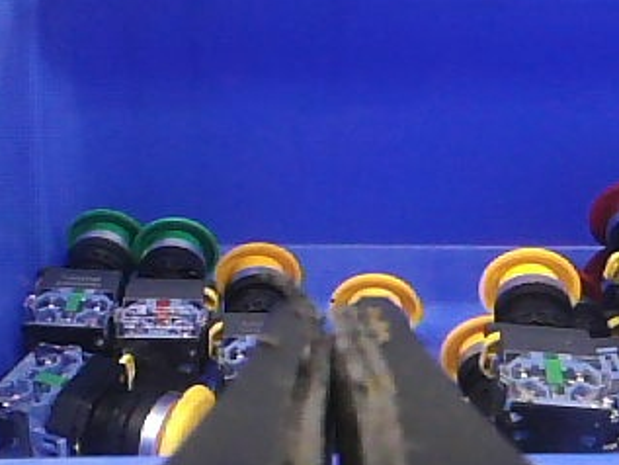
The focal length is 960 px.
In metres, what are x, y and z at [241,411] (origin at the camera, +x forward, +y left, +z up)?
(0.094, 0.007, -0.017)

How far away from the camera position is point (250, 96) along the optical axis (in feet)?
1.429

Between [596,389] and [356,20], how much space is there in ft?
0.619

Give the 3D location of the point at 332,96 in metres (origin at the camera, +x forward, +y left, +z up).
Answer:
(0.436, -0.011, 0.062)

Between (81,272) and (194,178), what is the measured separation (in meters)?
0.076

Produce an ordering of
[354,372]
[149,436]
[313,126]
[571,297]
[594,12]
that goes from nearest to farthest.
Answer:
[354,372] → [149,436] → [571,297] → [594,12] → [313,126]

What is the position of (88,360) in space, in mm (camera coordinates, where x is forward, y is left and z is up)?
(362, 81, -47)

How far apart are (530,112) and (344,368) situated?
358mm

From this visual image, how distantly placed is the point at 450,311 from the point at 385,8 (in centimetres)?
14.0

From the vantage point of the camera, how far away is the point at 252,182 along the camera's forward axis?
0.459 meters

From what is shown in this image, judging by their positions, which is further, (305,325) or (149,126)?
(149,126)

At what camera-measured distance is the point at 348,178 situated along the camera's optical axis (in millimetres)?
458

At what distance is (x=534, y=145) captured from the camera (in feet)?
1.476

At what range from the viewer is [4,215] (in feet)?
1.231

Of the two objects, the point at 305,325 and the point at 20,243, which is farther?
the point at 20,243

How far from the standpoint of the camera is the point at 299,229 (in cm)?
47.3

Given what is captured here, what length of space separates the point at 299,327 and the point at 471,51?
33.7cm

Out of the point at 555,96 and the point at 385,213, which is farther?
the point at 385,213

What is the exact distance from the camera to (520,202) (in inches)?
18.36

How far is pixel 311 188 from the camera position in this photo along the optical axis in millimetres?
461

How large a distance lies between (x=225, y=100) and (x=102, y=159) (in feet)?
0.212

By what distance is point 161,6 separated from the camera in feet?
1.354

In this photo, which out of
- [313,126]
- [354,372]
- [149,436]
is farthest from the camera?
[313,126]
